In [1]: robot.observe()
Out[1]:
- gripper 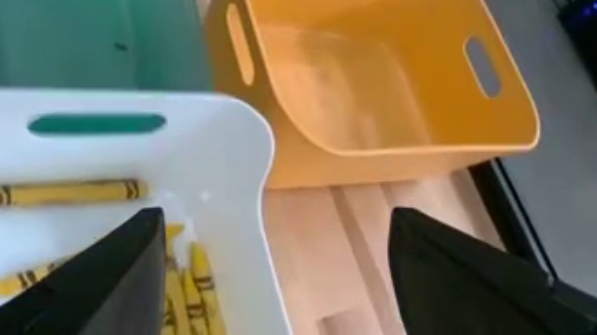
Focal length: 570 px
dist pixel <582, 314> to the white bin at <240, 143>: 19.3 centimeters
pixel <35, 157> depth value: 22.8 centimeters
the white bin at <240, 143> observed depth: 25.2 centimeters
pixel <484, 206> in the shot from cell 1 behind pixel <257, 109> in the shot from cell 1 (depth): 17.1 centimeters
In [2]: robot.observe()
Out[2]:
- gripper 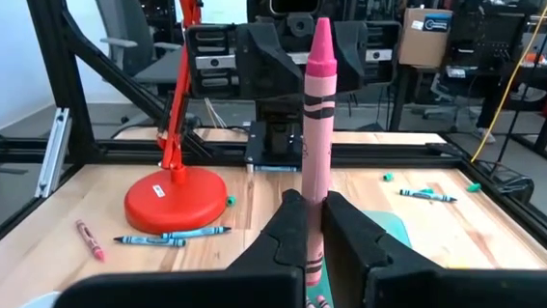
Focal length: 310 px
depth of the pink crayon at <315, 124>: 8.9 centimeters
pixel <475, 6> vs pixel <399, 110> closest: Pixel <475, 6>
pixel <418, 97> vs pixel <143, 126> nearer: Pixel <143, 126>
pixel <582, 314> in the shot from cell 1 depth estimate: 7.1 centimeters
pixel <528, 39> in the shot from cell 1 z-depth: 252.9 centimeters
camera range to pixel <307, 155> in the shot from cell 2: 9.4 centimeters
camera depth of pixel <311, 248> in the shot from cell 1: 33.5 centimeters
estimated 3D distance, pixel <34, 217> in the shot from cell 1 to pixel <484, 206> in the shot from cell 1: 32.3 centimeters
